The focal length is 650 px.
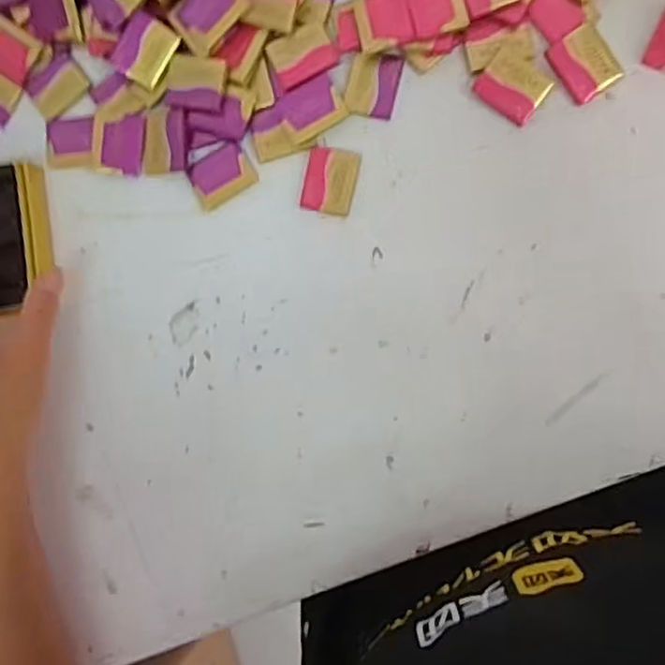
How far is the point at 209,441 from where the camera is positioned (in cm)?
42.8

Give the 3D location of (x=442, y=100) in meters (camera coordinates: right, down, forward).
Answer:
(0.069, -0.144, 0.408)

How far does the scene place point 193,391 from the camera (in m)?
0.429

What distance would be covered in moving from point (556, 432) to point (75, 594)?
0.327 meters

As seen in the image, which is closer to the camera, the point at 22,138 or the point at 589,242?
the point at 589,242

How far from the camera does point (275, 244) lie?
42.1 cm

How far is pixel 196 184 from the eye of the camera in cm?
42.5

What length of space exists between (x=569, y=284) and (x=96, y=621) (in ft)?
1.230

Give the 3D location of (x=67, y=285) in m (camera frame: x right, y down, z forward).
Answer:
(-0.178, -0.032, 0.439)

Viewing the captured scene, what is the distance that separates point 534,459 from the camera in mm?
399

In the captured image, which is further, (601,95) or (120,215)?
(120,215)

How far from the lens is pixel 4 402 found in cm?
37.7

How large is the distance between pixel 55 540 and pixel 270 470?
0.499 feet

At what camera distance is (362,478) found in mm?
411

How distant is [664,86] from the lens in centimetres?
38.7

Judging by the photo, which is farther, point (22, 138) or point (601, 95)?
point (22, 138)

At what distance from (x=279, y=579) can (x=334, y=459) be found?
86 millimetres

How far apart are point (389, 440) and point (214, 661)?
0.867 m

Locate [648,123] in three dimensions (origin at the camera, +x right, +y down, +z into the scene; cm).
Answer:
(18.8, -12.5, 39.0)

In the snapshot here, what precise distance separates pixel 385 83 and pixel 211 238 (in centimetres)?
14.8

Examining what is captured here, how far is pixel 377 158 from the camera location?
1.359 feet
